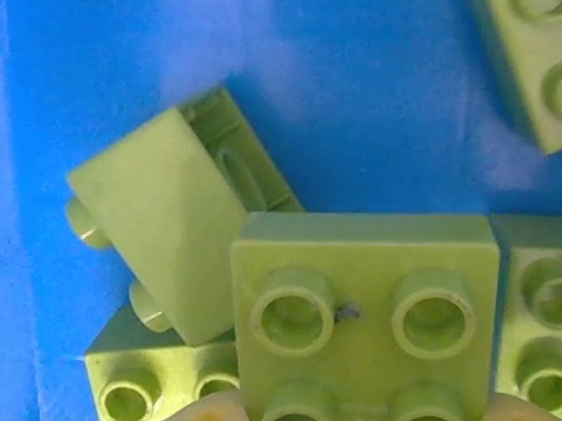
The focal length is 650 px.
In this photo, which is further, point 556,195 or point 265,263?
point 556,195

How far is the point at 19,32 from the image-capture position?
0.12 meters

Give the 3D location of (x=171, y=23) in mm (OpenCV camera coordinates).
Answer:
(-19, -33, 116)

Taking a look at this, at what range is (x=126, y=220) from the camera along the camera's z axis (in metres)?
0.09

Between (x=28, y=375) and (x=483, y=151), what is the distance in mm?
100

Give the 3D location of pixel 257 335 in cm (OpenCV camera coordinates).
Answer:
(-0.3, 1.5, 7.8)

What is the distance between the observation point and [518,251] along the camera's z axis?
0.10 meters

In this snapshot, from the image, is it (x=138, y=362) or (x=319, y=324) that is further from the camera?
(x=138, y=362)

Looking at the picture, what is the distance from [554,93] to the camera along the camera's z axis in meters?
0.09

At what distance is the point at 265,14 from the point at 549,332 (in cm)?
7.3

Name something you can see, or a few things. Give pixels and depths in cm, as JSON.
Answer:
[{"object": "yellow-green studded plastic brick", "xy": [362, 293], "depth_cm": 7.8}]

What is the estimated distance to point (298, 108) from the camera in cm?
11.8

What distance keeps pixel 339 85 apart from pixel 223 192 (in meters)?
0.04

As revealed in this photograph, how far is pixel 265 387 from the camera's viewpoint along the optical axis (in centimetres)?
8.4

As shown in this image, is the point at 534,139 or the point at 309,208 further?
the point at 309,208

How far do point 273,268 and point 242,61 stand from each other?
51 mm

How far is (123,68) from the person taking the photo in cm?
12.0

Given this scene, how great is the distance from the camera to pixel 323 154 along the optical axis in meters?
0.12
